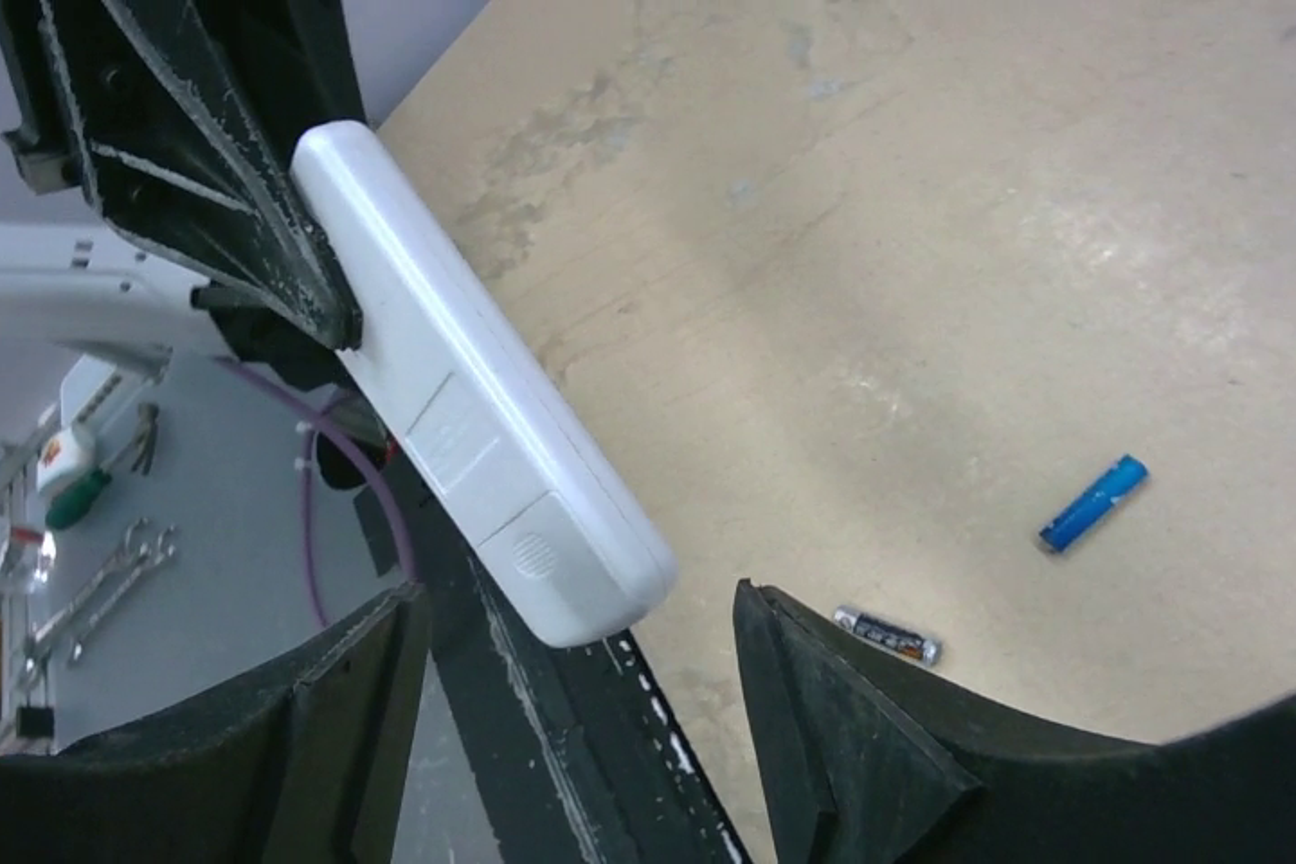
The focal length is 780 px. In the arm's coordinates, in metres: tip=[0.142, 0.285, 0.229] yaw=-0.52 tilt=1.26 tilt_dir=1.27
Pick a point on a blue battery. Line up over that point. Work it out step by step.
Blue battery: pixel (1125, 476)
Where the gripper would land: (644, 599)
Offset right in the image ≈ 0.095 m
Offset up in the image ≈ 0.063 m
Image right, in the arm's axes = (cos(yaw), sin(yaw)) = (cos(-0.52), sin(-0.52)) = (0.868, -0.497)
Image up, in the arm's axes = (-sin(yaw), cos(yaw)) = (0.497, 0.868)
Move = offset right · image right + offset up · image up = 0.095 · (0.868, -0.497) + 0.063 · (0.497, 0.868) = (0.114, 0.007) m
Goal = tip + move = (0.142, 0.285) + (0.114, 0.007) = (0.256, 0.292) m
Distance to move = √(0.114² + 0.007²) = 0.114 m
Lined up before moving (within 0.02 m)? 0.114 ≥ 0.02, so no
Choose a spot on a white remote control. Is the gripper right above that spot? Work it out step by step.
White remote control: pixel (542, 508)
Where the gripper would land: (644, 599)
Offset right in the image ≈ -0.018 m
Offset up in the image ≈ 0.021 m
Image right, in the arm's axes = (cos(yaw), sin(yaw)) = (cos(-0.52), sin(-0.52)) = (0.868, -0.497)
Image up, in the arm's axes = (-sin(yaw), cos(yaw)) = (0.497, 0.868)
Move = offset right · image right + offset up · image up = -0.018 · (0.868, -0.497) + 0.021 · (0.497, 0.868) = (-0.005, 0.027) m
Goal = tip + move = (0.142, 0.285) + (-0.005, 0.027) = (0.137, 0.312) m
Distance to move = √((-0.005)² + 0.027²) = 0.027 m
Lined up (within 0.02 m)? 0.027 ≥ 0.02, so no
